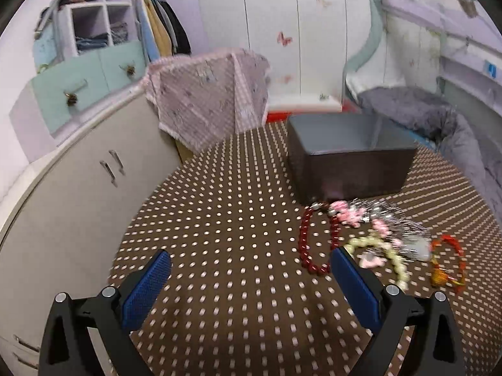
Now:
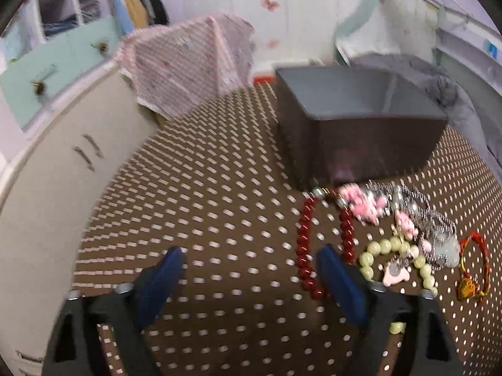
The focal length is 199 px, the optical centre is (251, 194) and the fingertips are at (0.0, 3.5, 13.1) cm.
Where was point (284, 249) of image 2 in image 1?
[289, 242]
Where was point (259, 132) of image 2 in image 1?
[272, 163]
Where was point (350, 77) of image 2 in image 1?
[345, 120]
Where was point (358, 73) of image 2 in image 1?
[352, 116]
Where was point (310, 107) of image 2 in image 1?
[308, 145]
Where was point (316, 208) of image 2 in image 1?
[313, 215]
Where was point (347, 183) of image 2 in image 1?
[338, 200]
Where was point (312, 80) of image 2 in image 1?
[315, 123]
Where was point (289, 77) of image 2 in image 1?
[297, 121]
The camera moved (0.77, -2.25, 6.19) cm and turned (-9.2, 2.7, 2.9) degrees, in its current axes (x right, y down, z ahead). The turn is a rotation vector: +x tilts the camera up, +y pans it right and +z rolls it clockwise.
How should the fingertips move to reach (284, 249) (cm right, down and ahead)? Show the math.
Same point in image 1: (289, 242)
Lens distortion: small
Corrected for the turn = (289, 242) rotated by (9.2, -2.7, -2.9) degrees = (280, 207)
Disparity in y = 207 - 249 = -42 px
Pixels from centre = 207 - 194 = 13 px
Depth = (focal length * move down - pixels from centre * move ahead) / disparity = (199 * (-2.25) - 13 * 6.19) / (-42) = (-447.75 - 80.47) / (-42) = -528.22 / (-42) = 12.6 cm
Right of the camera ≈ 2.2 cm
Down from the camera ≈ 3.6 cm
From the fingertips = (right, down, depth) - fingertips = (2.2, 3.6, 12.6) - (0.0, 3.5, 13.1) = (2.2, 0.1, -0.5) cm
Would the fingertips close on that exact spot? maybe
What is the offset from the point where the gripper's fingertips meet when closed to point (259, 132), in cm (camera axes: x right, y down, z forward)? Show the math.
Same point in image 1: (272, 163)
Lens distortion: small
Corrected for the turn = (272, 163) rotated by (9.2, -2.7, -2.9) degrees = (261, 128)
Disparity in y = 128 - 132 = -4 px, too small to triangulate
Depth ≈ 19.7 cm
Right of the camera ≈ 0.9 cm
Down from the camera ≈ -6.3 cm
From the fingertips = (right, down, depth) - fingertips = (0.9, -6.3, 19.7) - (0.0, 3.5, 13.1) = (0.9, -9.8, 6.6) cm
Would the fingertips close on that exact spot? no
